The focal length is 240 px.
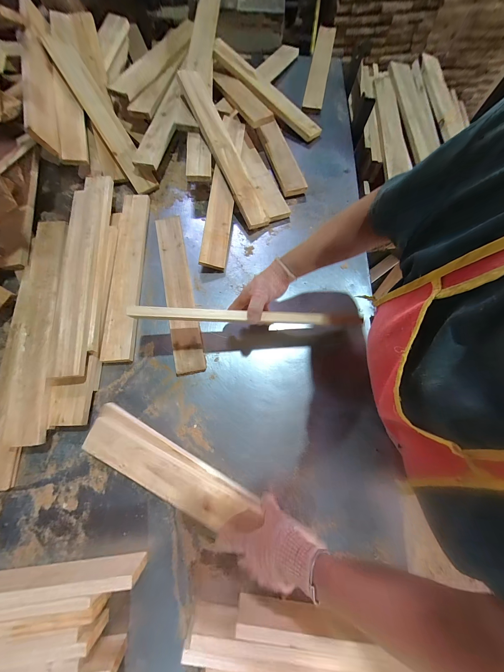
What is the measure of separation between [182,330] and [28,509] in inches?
18.71

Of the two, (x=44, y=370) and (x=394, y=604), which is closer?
(x=394, y=604)

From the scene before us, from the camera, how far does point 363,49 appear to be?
3.989 feet

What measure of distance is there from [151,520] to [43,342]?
0.448m

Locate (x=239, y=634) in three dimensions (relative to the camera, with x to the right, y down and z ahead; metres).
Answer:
(-0.020, 0.479, 0.384)

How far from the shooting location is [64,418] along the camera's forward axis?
503 mm

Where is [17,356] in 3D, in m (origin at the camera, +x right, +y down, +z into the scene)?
(-0.519, 0.045, 0.530)

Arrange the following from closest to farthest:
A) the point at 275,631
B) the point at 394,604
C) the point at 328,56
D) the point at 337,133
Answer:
1. the point at 394,604
2. the point at 275,631
3. the point at 337,133
4. the point at 328,56

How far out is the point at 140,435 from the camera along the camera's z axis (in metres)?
0.502

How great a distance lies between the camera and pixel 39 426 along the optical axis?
0.488 m

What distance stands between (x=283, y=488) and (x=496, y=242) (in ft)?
1.714

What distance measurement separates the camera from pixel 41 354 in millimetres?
524

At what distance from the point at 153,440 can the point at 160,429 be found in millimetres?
31

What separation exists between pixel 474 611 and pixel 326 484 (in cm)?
26.0

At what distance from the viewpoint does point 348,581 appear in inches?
12.34

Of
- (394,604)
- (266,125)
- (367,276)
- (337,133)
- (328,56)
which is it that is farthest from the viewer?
(328,56)

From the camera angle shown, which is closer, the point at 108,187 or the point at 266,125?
the point at 108,187

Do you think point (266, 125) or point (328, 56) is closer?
point (266, 125)

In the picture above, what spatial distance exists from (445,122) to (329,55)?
0.622 meters

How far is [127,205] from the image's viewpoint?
0.715m

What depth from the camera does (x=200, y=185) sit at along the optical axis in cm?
74.5

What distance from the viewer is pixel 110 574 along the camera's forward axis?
16.24 inches

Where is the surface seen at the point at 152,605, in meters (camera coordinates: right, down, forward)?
(-0.197, 0.535, 0.475)
